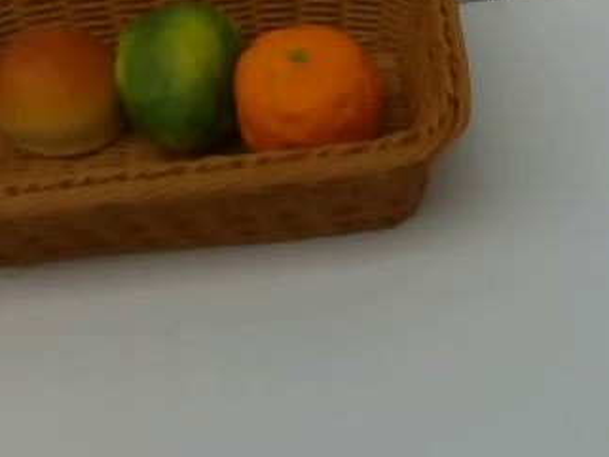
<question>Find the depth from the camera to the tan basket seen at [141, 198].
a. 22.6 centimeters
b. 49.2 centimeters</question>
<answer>b</answer>
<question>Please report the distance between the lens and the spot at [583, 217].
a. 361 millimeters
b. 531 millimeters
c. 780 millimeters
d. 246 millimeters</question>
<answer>b</answer>
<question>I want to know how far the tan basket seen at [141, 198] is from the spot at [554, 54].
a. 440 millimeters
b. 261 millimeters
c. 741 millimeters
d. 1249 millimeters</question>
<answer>b</answer>
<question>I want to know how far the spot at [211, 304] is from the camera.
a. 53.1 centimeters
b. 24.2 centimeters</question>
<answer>a</answer>
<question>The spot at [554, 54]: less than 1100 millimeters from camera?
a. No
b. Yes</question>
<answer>b</answer>
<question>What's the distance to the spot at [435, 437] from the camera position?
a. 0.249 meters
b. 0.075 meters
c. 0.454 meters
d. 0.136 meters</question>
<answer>c</answer>
